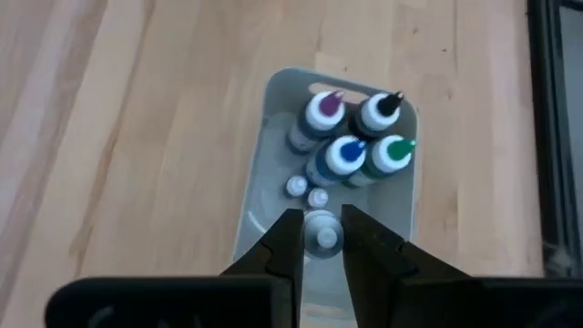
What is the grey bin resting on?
A wooden surface

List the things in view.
Grey bin, bottles with coloured tips, small white-capped items, black gripper, wooden surface, dark-framed object

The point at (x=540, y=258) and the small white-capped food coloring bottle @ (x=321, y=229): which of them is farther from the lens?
the point at (x=540, y=258)

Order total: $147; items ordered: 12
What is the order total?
$147

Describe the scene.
A grey plastic bin sits on a light wooden surface, seen from above. Inside are four bottles with purple, black, blue and green tips, along with some smaller white-capped items. Black gripper fingers reach in from the bottom around a white-topped object, and a dark-framed object is at the right edge.

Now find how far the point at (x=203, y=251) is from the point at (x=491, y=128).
14.5 inches

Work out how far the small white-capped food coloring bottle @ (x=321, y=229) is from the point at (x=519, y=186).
14.8 inches

